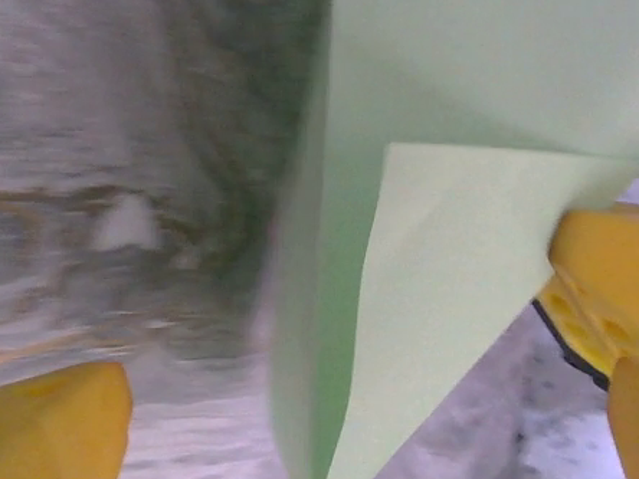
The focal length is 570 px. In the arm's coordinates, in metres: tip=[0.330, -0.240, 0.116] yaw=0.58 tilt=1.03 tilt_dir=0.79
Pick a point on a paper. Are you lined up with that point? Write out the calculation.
Paper: pixel (502, 9)
Spot straight below the gripper: (30, 261)
Error right in the image ≈ 0.081 m
Error up in the image ≈ 0.063 m
Image right, in the arm's axes = (cos(yaw), sin(yaw)) = (cos(0.58), sin(0.58)) = (0.836, 0.548)
Image up, in the arm's axes = (-sin(yaw), cos(yaw)) = (-0.548, 0.836)
Move = error right × image right + error up × image up = 0.081 × (0.836, 0.548) + 0.063 × (-0.548, 0.836) = (0.033, 0.097) m
Goal = tip + move = (0.330, -0.240) + (0.033, 0.097) = (0.363, -0.143) m
Distance to move = √(0.033² + 0.097²) = 0.102 m
Lined up (within 0.02 m)? 0.102 ≥ 0.02, so no
